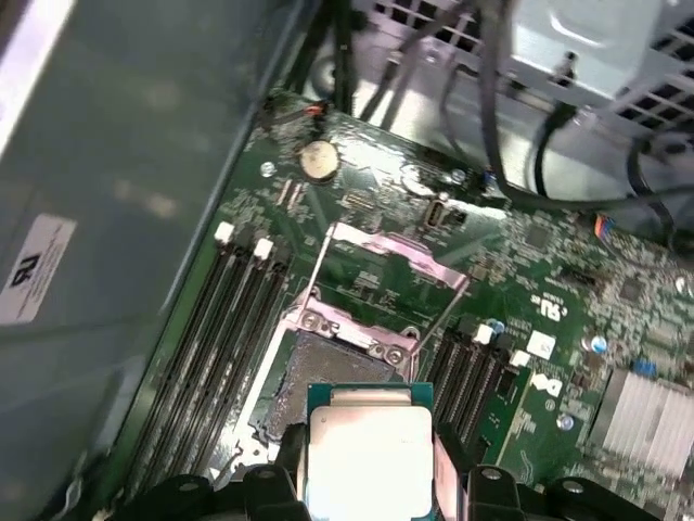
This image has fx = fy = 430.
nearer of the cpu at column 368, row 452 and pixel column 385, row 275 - the cpu at column 368, row 452
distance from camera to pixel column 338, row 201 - 0.228m
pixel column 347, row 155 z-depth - 0.229m
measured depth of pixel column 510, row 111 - 0.248m
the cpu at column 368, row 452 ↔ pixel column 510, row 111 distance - 0.204m
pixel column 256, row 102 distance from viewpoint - 0.222m
